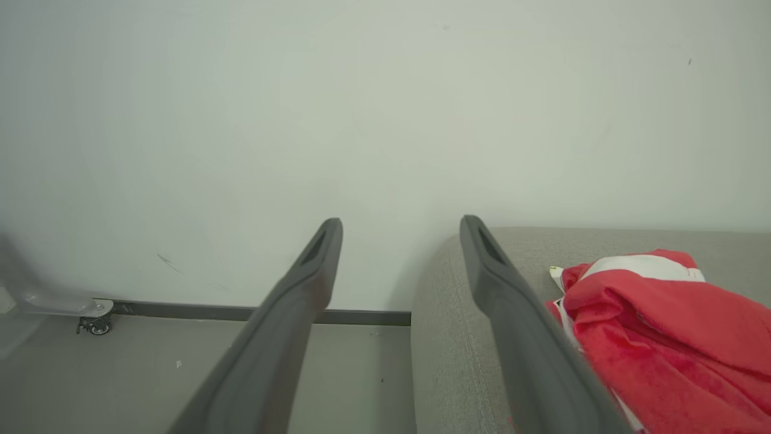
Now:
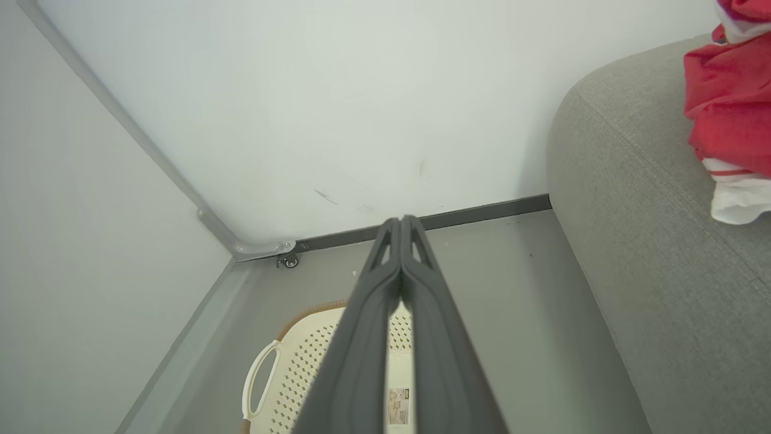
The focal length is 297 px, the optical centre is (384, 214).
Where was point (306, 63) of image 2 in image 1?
[176, 120]
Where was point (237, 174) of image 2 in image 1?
[51, 207]
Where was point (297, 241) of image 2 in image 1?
[117, 302]
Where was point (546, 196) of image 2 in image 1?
[408, 314]
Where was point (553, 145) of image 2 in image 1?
[419, 289]
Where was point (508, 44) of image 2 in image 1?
[400, 179]
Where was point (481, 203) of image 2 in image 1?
[349, 308]
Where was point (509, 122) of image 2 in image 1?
[388, 245]
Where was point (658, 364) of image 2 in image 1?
out of view
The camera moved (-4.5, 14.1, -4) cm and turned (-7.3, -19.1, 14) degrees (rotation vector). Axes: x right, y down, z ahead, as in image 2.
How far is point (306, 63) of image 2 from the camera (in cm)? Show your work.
Same point in image 1: (176, 120)
Lens distortion: small
Corrected for the turn = (176, 120) rotated by (7.3, 19.1, -14) degrees = (277, 132)
Disparity in y = 132 - 63 = 69 px
Pixels from centre = 132 - 214 = -82 px
Depth = (focal length * move down - pixels from centre * move ahead) / disparity = (297 * 14.1 - (-82) * (-4)) / 69 = (4187.7 - 328) / 69 = 3859.7 / 69 = 55.9 cm
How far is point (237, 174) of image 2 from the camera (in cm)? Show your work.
Same point in image 1: (51, 207)
Lens distortion: too large to triangulate
Depth ~ 76.3 cm
